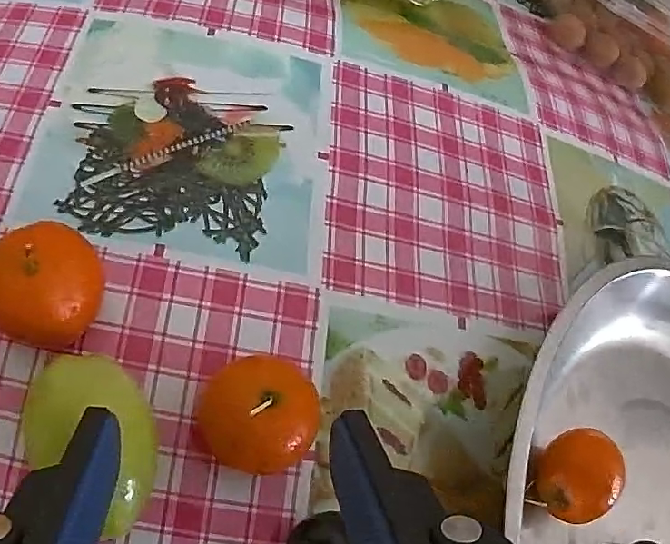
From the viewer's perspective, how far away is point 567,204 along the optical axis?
27.4 centimetres

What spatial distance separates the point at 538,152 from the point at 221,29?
0.574 ft

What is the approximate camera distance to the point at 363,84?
259 mm

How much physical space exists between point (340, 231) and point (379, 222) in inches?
0.72

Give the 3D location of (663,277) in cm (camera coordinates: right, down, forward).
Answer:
(15.9, 0.2, 23.5)

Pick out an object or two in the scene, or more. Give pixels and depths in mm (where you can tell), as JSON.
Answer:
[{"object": "bowl", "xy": [655, 361], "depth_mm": 250}, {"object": "checkered table", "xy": [427, 162], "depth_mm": 251}, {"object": "green pear", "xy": [71, 397]}, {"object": "tangerine", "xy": [256, 414], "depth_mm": 152}]

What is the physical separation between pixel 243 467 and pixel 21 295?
0.270ft

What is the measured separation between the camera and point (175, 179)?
0.679 feet

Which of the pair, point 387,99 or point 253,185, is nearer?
point 253,185

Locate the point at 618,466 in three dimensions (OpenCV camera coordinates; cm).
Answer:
(11.0, 7.0, 18.2)

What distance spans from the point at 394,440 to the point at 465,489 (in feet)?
0.114

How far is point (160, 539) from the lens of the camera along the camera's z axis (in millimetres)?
153

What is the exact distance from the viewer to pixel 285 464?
0.158m

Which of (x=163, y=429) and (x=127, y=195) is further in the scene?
(x=127, y=195)

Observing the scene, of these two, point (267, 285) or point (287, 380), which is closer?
point (287, 380)

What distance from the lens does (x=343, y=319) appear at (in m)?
0.204

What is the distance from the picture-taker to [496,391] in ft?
0.703

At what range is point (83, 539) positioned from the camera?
7.1 cm
